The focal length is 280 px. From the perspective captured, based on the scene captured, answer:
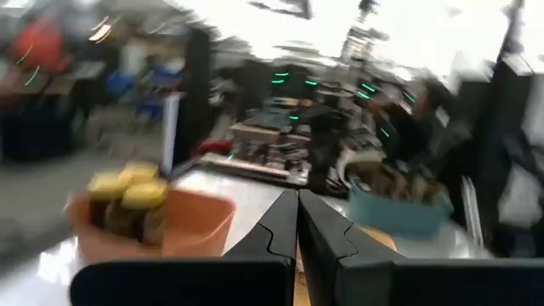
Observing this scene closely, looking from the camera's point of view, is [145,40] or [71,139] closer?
[71,139]

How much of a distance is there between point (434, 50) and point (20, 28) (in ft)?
14.042

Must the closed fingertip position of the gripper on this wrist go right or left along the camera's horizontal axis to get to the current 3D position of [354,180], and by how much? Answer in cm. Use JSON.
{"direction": "right", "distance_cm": 18.7}

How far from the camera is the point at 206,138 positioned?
3485 millimetres

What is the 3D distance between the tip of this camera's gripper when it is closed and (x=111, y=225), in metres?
0.344

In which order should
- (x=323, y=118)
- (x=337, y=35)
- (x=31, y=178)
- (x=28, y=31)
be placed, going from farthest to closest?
(x=337, y=35)
(x=28, y=31)
(x=31, y=178)
(x=323, y=118)

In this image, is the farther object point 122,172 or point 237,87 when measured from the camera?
point 237,87

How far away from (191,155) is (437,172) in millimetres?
2944

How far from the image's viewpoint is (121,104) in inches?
154.82

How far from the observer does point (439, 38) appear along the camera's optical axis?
288.8 centimetres

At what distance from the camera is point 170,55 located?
3862 mm

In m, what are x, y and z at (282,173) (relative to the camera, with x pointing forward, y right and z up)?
(0.855, 0.027, -0.056)

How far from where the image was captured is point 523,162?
0.708 m

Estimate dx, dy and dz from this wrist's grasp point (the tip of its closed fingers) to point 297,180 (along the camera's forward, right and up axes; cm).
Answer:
(67.9, 5.6, -5.2)

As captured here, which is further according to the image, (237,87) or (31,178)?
(237,87)

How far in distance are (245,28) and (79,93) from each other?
2.266 meters

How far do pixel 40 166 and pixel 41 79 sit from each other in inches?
37.56

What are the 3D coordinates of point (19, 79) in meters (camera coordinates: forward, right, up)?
(2.752, -2.562, 0.770)

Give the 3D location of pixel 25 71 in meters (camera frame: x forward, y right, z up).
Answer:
(2.790, -2.546, 0.859)

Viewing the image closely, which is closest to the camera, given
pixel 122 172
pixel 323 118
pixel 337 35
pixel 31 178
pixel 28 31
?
pixel 122 172

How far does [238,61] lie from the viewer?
12.654 ft

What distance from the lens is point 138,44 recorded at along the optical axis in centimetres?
379.5

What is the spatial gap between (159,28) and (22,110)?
192.4 cm

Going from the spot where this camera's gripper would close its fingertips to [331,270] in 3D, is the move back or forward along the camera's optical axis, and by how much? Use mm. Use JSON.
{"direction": "back", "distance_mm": 46}

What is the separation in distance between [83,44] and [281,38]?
2.460 meters

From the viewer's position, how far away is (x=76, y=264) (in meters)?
0.356

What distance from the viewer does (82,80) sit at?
3354 mm
